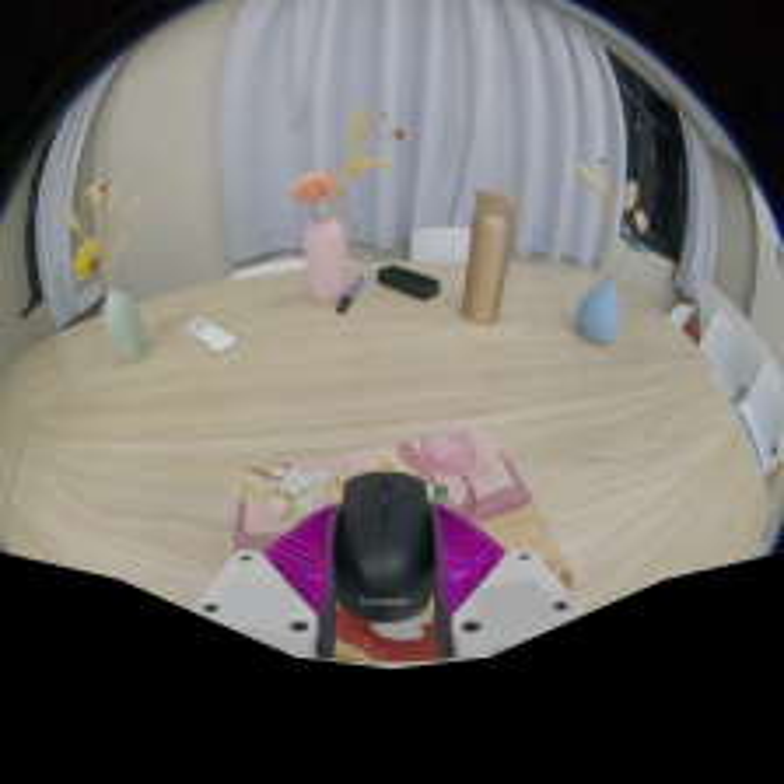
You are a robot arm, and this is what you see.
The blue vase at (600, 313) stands 0.117 m high.
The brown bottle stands 0.205 m high.
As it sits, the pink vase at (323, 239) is 0.139 m tall.
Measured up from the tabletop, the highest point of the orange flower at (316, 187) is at 0.228 m.
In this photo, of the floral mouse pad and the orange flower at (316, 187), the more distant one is the orange flower.
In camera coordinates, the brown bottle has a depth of 0.358 m.
